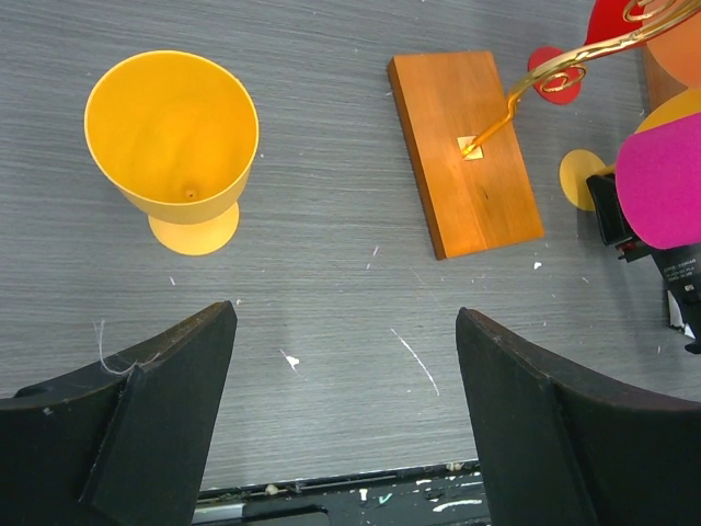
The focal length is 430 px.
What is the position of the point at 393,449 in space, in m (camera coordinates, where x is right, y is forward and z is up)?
(0.039, 0.387, -0.167)

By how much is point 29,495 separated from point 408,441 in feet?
1.216

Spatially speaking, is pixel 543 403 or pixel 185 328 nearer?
pixel 543 403

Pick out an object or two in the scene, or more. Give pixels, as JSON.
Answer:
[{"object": "upright orange-yellow glass", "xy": [172, 137]}]

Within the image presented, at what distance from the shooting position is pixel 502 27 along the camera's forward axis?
50.2cm

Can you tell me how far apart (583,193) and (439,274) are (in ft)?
0.704

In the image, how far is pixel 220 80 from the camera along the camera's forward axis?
0.234 m

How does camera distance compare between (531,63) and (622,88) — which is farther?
(622,88)

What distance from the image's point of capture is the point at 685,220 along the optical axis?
0.850ft

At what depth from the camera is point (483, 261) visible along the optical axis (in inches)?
17.49

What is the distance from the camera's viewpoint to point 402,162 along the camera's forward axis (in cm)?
43.6

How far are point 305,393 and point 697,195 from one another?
313 millimetres

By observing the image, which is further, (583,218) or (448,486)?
(583,218)

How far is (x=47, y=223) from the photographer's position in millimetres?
339

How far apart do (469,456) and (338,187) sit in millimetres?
285

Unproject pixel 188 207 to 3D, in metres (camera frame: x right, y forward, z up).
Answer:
(-0.082, 0.218, 0.029)

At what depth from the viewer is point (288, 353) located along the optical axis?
0.375 meters

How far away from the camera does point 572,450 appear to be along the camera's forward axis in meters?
0.073
